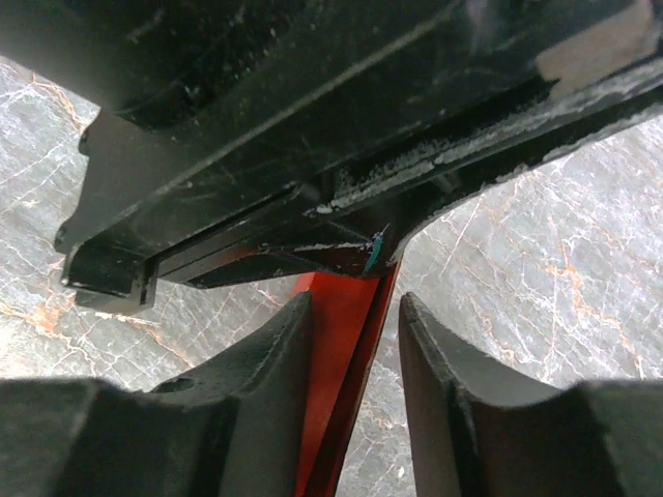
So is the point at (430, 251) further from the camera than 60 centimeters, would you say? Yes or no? No
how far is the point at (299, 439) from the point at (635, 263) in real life 31.4 centimeters
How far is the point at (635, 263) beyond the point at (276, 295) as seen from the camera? 9.0 centimeters
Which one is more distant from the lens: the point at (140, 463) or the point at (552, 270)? The point at (552, 270)
